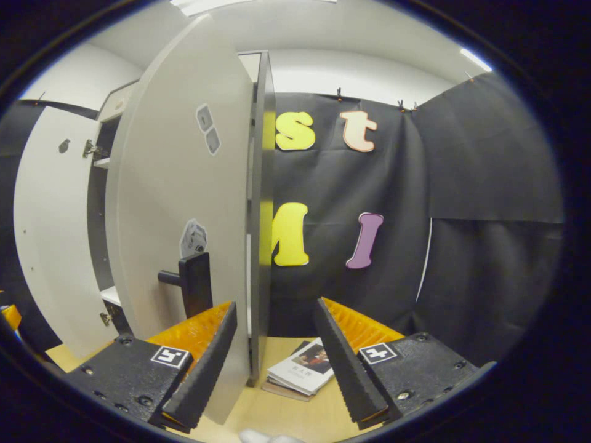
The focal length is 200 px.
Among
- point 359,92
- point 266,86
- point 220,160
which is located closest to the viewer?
point 220,160

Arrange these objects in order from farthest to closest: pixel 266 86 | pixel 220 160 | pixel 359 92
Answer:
1. pixel 359 92
2. pixel 266 86
3. pixel 220 160

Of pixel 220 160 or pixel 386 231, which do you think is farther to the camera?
pixel 386 231

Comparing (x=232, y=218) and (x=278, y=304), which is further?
(x=278, y=304)

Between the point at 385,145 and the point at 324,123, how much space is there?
32.4 cm

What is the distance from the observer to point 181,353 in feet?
0.187

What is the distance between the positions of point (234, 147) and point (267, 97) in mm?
207

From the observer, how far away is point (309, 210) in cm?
87.8

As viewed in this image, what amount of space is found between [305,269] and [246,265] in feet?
1.963

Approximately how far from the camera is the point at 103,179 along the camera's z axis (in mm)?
363

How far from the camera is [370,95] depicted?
0.845 meters

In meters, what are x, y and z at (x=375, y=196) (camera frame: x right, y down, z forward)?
(0.380, -0.132, 0.869)

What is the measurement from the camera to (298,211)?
0.874m

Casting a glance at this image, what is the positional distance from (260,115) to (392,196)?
0.770 m

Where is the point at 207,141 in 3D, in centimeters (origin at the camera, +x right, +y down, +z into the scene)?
(-9.2, -10.0, 18.1)

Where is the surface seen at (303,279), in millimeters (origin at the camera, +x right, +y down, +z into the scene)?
(42, 307, 888)

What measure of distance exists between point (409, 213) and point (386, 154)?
1.126 feet

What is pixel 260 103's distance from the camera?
12.17 inches

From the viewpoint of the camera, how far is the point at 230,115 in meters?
0.229

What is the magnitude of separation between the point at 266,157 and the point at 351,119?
0.759m

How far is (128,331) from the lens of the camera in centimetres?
41.4

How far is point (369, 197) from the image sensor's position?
870 mm
